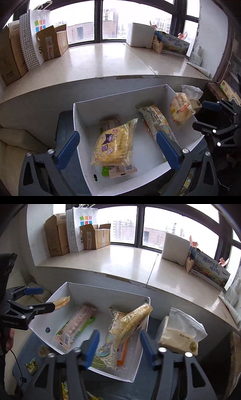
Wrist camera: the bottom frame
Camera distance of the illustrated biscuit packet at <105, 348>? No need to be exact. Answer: 0.20 metres
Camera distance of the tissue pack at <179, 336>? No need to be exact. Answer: 0.20 metres
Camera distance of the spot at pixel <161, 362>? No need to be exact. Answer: 0.06 metres
